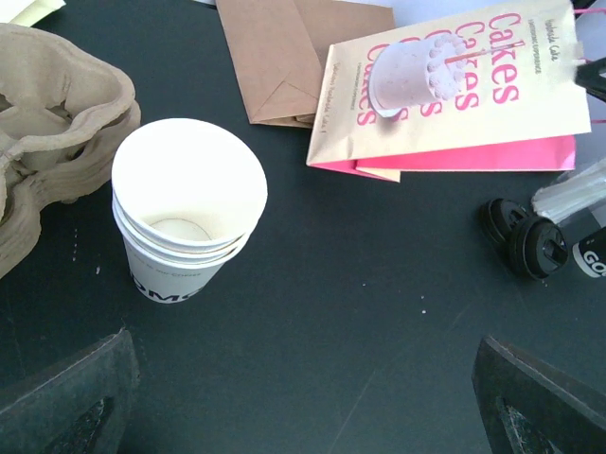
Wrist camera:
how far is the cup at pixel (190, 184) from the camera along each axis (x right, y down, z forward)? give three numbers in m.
-0.084, -0.033, 0.274

